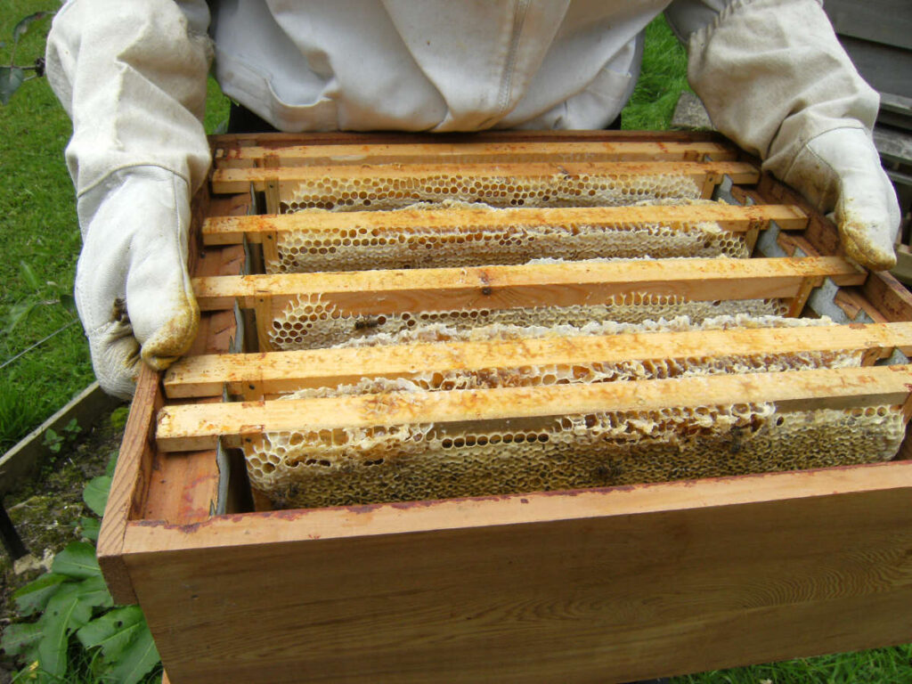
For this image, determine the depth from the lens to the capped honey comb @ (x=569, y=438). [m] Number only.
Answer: 0.527
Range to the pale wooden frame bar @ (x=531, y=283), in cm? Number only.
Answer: 59.2
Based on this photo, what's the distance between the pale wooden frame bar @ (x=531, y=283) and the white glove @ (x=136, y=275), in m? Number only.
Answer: 0.241
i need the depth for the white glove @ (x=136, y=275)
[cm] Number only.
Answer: 53.9
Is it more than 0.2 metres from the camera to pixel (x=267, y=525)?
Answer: Yes.
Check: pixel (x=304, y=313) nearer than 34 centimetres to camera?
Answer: No.
